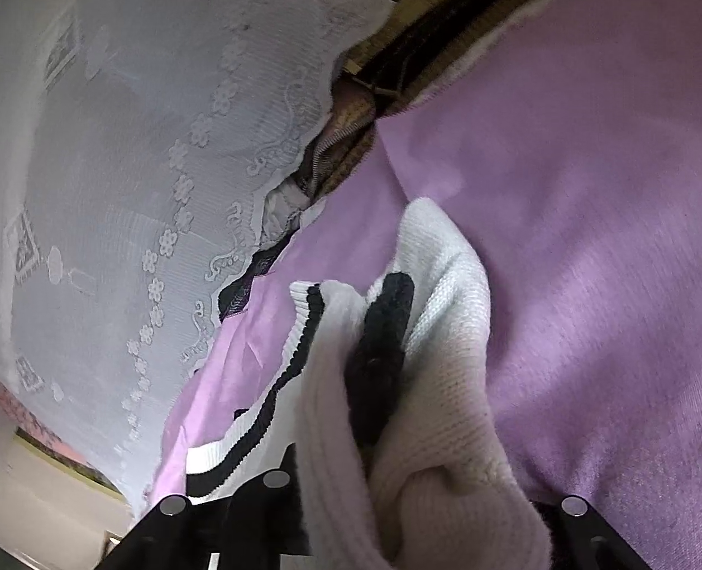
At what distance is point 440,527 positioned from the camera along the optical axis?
0.200ft

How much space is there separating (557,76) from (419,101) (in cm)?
14.1

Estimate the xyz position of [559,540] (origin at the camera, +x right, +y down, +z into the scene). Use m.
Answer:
(0.047, 0.057, 0.051)

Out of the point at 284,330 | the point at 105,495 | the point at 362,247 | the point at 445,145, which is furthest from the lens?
the point at 105,495

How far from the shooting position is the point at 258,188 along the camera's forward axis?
48.5 cm

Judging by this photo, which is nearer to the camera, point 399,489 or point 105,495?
point 399,489

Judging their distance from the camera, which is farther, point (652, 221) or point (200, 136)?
point (200, 136)

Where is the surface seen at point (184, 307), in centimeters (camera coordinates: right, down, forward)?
(-32.7, 3.6, 61.7)

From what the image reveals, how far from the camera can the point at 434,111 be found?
0.22 m

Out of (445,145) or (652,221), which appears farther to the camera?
(445,145)

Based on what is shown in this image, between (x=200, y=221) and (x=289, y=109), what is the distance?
0.24 m

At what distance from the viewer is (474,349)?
0.10 meters

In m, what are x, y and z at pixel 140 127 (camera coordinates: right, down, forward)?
(-0.329, -0.256, 0.423)

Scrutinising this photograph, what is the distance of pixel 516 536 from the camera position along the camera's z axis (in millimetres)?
53

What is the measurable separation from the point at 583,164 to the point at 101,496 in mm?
2079

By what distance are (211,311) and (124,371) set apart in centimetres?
32.9

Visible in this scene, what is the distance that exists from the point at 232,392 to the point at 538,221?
0.36 metres

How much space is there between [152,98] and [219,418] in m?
0.46

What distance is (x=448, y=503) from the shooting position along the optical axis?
65 millimetres

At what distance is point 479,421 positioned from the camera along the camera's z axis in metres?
0.08

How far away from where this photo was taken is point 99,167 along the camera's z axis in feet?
1.50

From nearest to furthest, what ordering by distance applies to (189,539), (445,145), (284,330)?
(189,539) < (445,145) < (284,330)

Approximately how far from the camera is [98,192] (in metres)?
0.48
